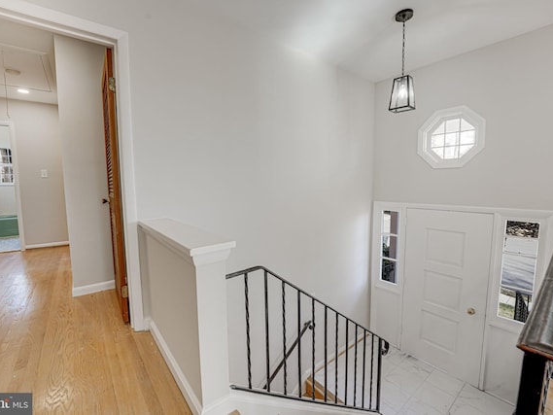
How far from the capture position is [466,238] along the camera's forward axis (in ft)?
10.7

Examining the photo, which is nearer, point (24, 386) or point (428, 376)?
point (24, 386)

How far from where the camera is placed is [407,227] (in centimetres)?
376

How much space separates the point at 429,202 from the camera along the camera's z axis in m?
3.54

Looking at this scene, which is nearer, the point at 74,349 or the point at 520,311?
the point at 74,349

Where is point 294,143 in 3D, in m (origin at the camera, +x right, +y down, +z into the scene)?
(0.20, -0.71, 2.90)

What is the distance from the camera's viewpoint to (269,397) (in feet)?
4.79

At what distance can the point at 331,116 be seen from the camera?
10.8 ft

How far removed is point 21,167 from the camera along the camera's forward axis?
4063 mm

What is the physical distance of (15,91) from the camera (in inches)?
145

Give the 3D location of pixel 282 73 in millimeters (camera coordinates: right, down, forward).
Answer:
(60, -1390, 2719)

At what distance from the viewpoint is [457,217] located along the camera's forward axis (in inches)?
130

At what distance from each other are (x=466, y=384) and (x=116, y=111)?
4769 mm

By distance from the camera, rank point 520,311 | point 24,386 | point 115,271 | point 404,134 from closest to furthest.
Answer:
point 24,386 → point 115,271 → point 520,311 → point 404,134

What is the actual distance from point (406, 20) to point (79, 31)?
2.60 metres

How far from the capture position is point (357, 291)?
393 cm

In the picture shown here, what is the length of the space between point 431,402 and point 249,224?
3004 mm

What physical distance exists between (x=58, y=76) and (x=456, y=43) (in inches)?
156

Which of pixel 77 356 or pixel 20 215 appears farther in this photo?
pixel 20 215

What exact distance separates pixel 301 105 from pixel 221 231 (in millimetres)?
1662

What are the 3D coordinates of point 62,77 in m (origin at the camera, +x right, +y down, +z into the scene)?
(-1.89, -1.15, 2.32)

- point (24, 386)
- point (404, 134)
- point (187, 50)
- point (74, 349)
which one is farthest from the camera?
point (404, 134)

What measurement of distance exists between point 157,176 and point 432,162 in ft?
10.9
